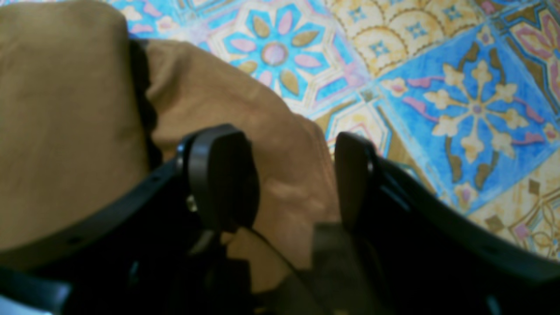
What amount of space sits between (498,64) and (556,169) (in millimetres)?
67

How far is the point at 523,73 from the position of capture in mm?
141

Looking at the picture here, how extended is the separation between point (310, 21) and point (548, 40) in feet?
0.492

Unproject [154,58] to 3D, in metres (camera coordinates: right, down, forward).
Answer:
(-0.065, -0.052, 0.124)

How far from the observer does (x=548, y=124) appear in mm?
134

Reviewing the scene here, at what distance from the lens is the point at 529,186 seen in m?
0.127

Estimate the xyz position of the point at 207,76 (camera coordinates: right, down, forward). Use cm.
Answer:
(-3.6, -4.1, 12.1)

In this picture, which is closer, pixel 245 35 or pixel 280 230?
pixel 280 230

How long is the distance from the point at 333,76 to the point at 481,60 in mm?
91

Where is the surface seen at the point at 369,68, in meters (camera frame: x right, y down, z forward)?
(0.054, -0.054, 0.143)

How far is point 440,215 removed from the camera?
6.2 cm

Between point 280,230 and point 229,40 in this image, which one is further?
point 229,40

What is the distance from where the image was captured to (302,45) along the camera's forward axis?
14.7cm

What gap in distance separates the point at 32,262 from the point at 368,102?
145 millimetres

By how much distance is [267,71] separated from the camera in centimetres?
14.3

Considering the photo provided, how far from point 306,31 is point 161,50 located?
3.35 inches

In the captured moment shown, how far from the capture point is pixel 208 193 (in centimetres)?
8.2

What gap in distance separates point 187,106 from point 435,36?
15.4 cm

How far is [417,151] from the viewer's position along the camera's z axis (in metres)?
0.132

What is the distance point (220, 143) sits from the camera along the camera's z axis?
0.086m
